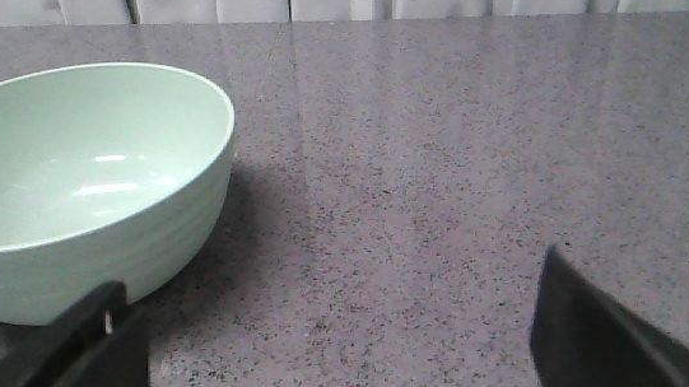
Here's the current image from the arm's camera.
<question>Find the depth of the bowl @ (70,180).
(1) 675 mm (2) 445 mm (3) 1023 mm</question>
<answer>2</answer>
<question>How big is the sideways gap from the hand to the bowl, and which way?
(1) left: 184 mm (2) right: 184 mm</question>
<answer>1</answer>
